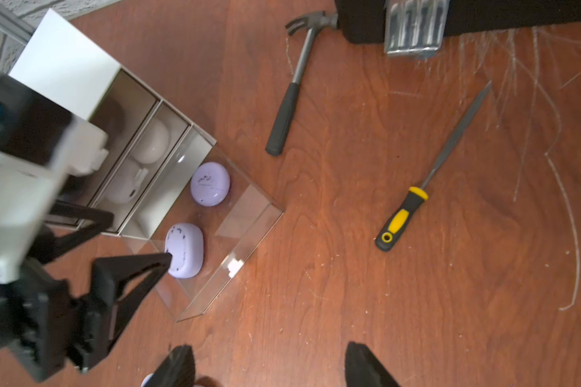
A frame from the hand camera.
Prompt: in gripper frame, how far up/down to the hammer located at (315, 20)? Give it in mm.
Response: The gripper should go 126 mm up.

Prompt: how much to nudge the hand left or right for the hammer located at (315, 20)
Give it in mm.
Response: Roughly 47 mm to the right.

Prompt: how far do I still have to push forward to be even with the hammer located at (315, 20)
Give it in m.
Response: About 0.311 m, forward only.

